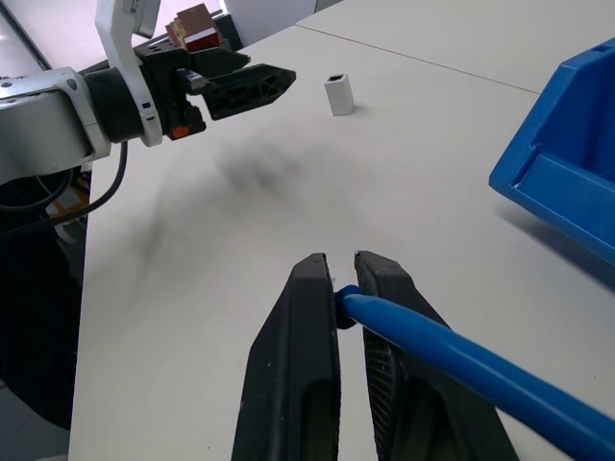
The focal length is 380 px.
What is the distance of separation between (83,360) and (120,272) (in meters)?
0.076

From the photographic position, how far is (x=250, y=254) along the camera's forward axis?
0.267 metres

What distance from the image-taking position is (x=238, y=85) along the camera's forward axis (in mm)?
253

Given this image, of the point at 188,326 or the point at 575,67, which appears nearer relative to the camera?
the point at 575,67

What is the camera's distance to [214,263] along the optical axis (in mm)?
273

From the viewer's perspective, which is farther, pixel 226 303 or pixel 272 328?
pixel 226 303

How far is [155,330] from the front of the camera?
0.245m

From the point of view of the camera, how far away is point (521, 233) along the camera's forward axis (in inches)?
8.04

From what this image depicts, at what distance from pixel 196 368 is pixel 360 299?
17.0cm

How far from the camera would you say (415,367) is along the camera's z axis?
2.37 inches

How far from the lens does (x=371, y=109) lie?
0.354 meters

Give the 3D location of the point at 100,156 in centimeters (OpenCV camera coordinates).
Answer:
(-14.2, -5.1, 26.3)

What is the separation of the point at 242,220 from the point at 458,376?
0.255 metres

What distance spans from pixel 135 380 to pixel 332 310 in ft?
0.651

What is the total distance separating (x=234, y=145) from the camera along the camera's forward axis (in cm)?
39.1

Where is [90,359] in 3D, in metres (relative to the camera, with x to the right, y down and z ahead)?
(-0.138, 0.085, 0.243)

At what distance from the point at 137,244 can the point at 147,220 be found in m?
0.031

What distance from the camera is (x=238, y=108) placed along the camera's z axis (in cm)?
26.6

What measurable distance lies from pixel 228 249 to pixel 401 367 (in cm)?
23.0

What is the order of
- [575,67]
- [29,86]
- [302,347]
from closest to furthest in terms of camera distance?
[302,347] → [575,67] → [29,86]

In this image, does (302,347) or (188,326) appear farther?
(188,326)

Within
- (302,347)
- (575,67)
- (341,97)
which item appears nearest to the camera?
(302,347)

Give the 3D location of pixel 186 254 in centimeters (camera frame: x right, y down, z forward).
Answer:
(-8.9, 2.0, 28.9)
